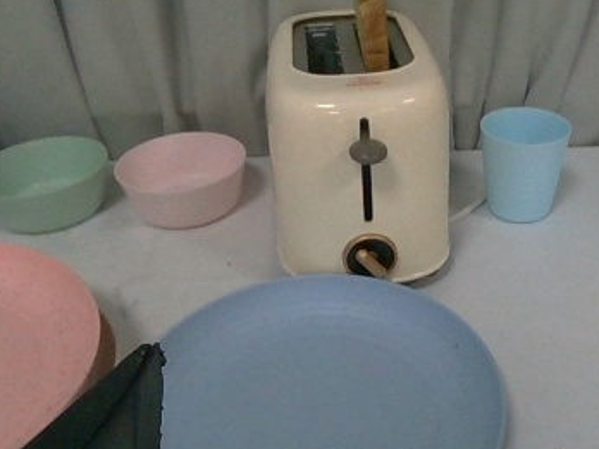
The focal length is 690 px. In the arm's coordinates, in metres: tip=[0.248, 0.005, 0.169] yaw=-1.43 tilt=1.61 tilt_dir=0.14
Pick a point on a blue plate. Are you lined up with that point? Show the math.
Blue plate: at (317, 418)
Going straight down, the gripper lands: below the image
Gap right in the image ≈ -0.043 m
Gap up in the image ≈ 0.229 m
Image right, in the arm's axes = (cos(yaw), sin(yaw)) = (cos(-1.43), sin(-1.43)) = (0.140, -0.990)
Image up, in the arm's axes = (-sin(yaw), cos(yaw)) = (0.990, 0.140)
Move = gap right × image right + gap up × image up = -0.043 × (0.140, -0.990) + 0.229 × (0.990, 0.140) = (0.221, 0.075) m
New position = tip + move = (0.248, 0.005) + (0.221, 0.075) = (0.469, 0.080) m
Length of the move = √(0.221² + 0.075²) = 0.233 m
Lined up (within 0.02 m)? 0.233 ≥ 0.02, so no
